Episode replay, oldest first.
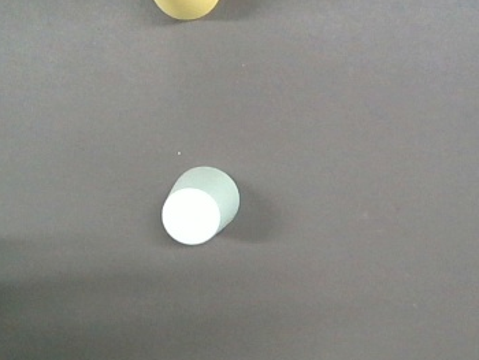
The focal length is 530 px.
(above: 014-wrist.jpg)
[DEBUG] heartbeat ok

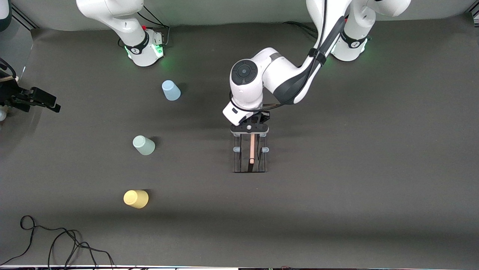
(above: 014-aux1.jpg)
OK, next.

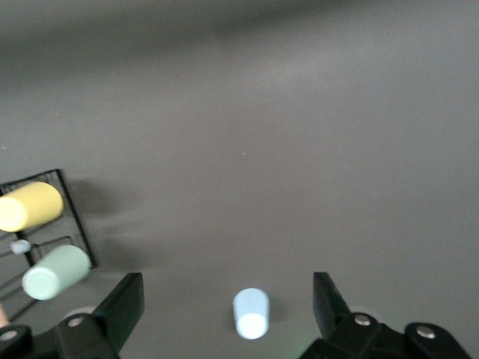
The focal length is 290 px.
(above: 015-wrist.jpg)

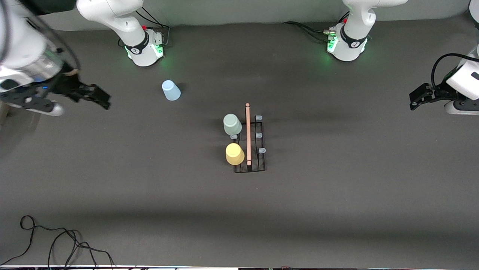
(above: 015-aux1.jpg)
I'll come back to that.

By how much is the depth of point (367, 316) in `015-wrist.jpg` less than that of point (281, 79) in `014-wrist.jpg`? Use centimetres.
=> 46.0
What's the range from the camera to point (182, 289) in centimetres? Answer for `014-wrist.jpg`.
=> 61.4
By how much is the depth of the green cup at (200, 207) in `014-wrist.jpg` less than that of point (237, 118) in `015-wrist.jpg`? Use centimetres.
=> 9.0
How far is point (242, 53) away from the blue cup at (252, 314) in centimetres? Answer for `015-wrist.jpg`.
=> 50.7
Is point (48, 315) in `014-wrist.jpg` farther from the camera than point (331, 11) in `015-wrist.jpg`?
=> Yes.
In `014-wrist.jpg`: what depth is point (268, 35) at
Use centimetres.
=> 56.0
